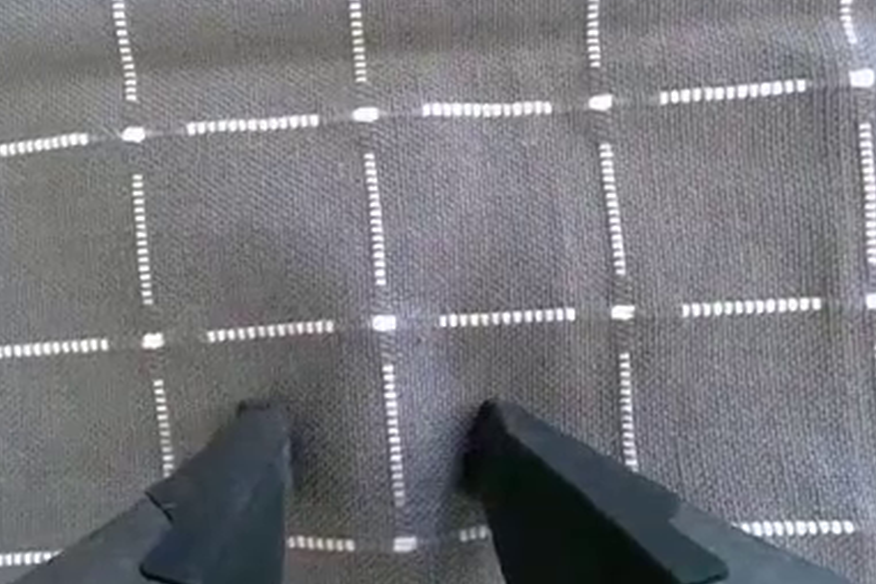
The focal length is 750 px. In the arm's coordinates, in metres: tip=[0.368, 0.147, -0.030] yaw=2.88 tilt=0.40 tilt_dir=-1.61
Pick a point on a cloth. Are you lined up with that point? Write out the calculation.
Cloth: pixel (81, 171)
Where the gripper would land: (412, 447)
Offset right in the image ≈ -0.050 m
Offset up in the image ≈ 0.041 m
Image right, in the arm's axes = (cos(yaw), sin(yaw)) = (cos(2.88), sin(2.88)) = (-0.966, 0.259)
Image up, in the arm's axes = (-sin(yaw), cos(yaw)) = (-0.259, -0.966)
Move = offset right * image right + offset up * image up = -0.050 * (-0.966, 0.259) + 0.041 * (-0.259, -0.966) = (0.038, -0.053) m
Target = tip + move = (0.368, 0.147) + (0.038, -0.053) = (0.406, 0.094) m
Distance to move = sqrt(0.038^2 + (-0.053)^2) = 0.065 m
Lined up (within 0.02 m)? 0.065 >= 0.02, so no
